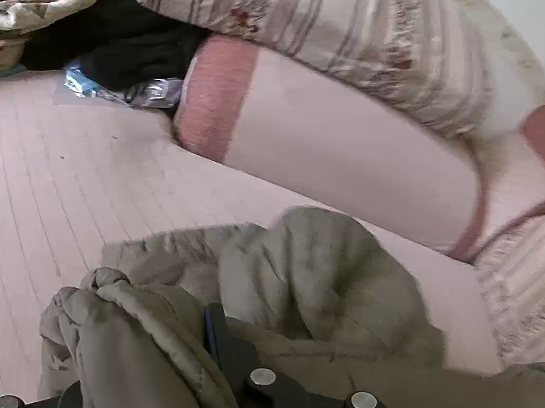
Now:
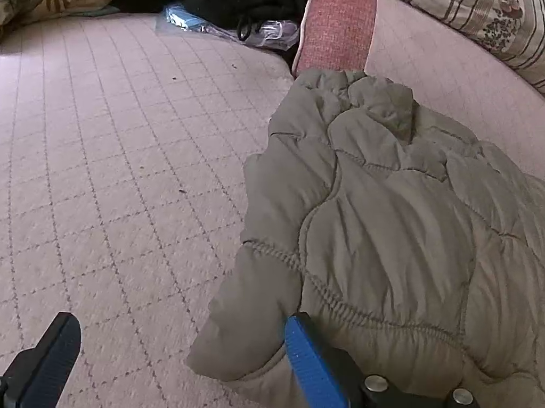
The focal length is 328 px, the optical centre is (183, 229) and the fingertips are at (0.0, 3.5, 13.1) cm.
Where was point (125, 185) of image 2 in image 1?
[20, 267]
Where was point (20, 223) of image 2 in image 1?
out of view
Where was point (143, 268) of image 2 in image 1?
[34, 334]
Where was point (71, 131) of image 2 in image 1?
out of view
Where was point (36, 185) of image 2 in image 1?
out of view
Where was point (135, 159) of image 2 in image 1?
[26, 243]
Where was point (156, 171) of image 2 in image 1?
[41, 254]
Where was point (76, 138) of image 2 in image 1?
out of view
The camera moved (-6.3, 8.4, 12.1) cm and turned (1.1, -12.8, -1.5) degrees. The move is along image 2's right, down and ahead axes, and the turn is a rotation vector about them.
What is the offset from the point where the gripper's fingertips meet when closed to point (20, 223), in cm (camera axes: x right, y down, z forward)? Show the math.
In image 1: out of view, so can't triangulate
Depth by eye ≈ 22.6 cm
Right of the camera ≈ -12.3 cm
Down from the camera ≈ -0.5 cm
Offset = (right, down, depth) − fingertips = (-12.3, -0.5, 22.6) − (0.0, 3.5, 13.1) = (-12.3, -4.0, 9.5) cm
Would closing now pinch that exact spot? no
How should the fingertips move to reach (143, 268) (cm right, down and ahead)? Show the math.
In image 1: (34, 334)
Lens distortion: too large to triangulate
Depth by eye ≈ 21.6 cm
Right of the camera = (x − centre x) × depth / focal length = (143 − 183) × 21.6 / 328 = -2.6 cm
Down from the camera = (y − centre y) × depth / focal length = (268 − 229) × 21.6 / 328 = 2.6 cm
Offset = (right, down, depth) − fingertips = (-2.6, 2.6, 21.6) − (0.0, 3.5, 13.1) = (-2.6, -0.9, 8.5) cm
Would closing now pinch that exact spot? no
